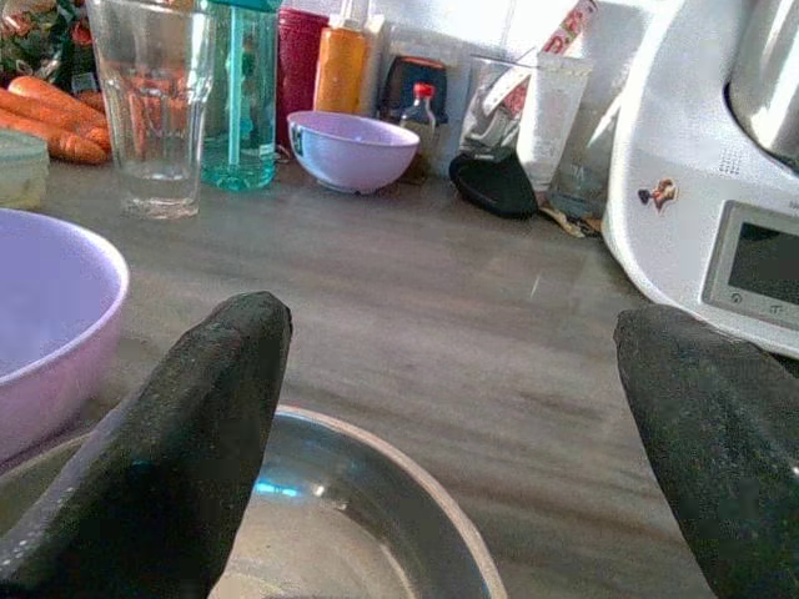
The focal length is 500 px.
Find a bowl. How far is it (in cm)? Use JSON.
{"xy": [356, 155], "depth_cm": 48.8}
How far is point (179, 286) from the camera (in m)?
0.314
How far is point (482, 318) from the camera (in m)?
0.348
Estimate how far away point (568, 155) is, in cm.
59.8
